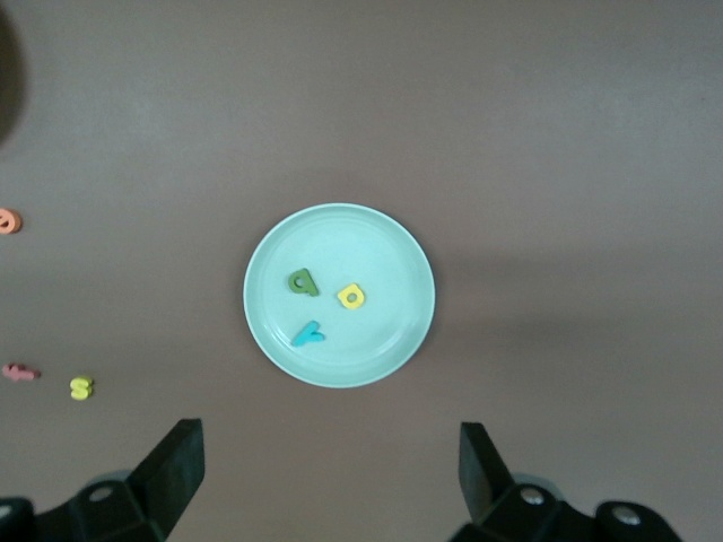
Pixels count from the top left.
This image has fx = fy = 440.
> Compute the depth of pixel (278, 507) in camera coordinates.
53.5 centimetres
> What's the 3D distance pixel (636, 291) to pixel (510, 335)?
15.1 centimetres
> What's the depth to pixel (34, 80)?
42.8 centimetres
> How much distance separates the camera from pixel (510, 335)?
49.7 centimetres
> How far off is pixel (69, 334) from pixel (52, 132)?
21.6 centimetres
